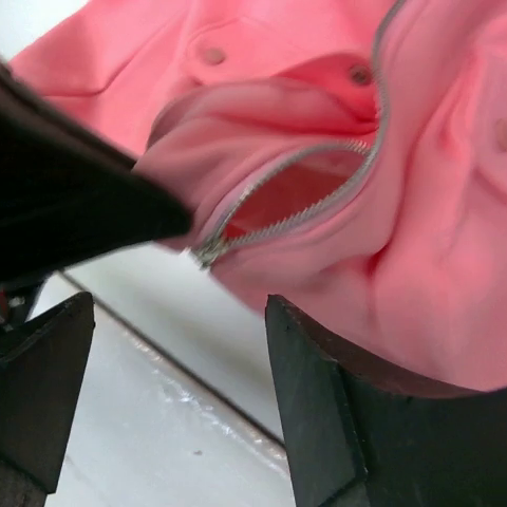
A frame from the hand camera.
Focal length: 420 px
Determine the axial distance between the fingertips and the zipper teeth at (213,245). In meters, please. 0.027
Determine the axial distance between the fingertips and the snap button at (213,55). In meters, please. 0.244
How much left-right adjustment before the fingers are lined up with the zipper teeth at (213,245)? In meters, please. 0.013 to the right
How far laterally do the gripper fingers have to travel to be aligned with the snap button at (213,55)? In meters, please. 0.019 to the right
